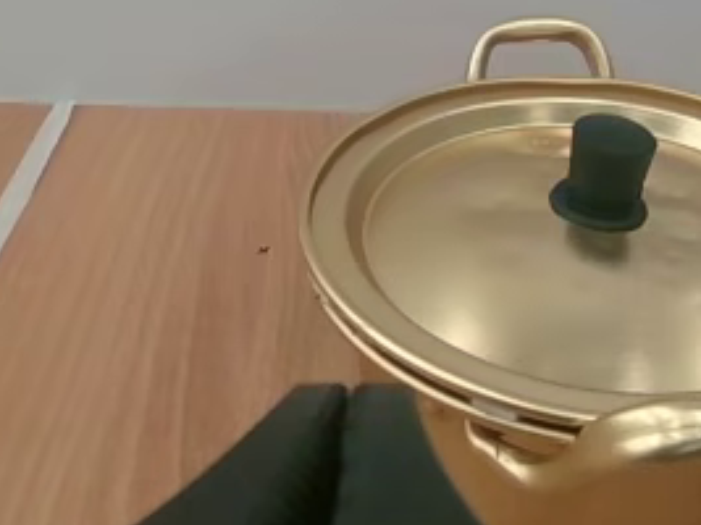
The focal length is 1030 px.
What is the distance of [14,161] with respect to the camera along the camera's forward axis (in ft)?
1.480

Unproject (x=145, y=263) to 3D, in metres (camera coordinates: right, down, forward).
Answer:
(-0.075, 0.000, 0.391)

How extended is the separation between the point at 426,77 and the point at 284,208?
0.107 m

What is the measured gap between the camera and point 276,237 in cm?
40.6

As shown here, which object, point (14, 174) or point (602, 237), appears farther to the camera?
point (14, 174)

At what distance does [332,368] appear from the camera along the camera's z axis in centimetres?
34.2

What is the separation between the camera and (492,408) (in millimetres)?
227

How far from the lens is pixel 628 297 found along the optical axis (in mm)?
250

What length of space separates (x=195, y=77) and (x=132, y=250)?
12.0 centimetres

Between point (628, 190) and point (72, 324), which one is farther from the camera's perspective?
point (72, 324)

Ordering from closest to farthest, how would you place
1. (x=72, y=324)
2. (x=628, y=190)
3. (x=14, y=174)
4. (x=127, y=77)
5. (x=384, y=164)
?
(x=628, y=190) < (x=384, y=164) < (x=72, y=324) < (x=14, y=174) < (x=127, y=77)

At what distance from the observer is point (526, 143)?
322 millimetres

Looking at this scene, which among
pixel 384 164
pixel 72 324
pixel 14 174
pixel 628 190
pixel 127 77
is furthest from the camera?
pixel 127 77

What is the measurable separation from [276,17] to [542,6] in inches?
4.77

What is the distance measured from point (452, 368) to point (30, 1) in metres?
0.319

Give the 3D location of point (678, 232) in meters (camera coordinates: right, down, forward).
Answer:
(0.090, -0.008, 0.272)

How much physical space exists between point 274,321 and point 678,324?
0.518 feet

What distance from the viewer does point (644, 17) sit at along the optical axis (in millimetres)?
454

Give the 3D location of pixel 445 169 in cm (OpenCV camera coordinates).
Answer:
(2.9, -2.9, 31.1)

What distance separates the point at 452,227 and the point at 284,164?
18.2 cm

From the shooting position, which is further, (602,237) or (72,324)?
(72,324)

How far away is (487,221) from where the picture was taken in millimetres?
280

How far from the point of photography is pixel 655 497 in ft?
0.780
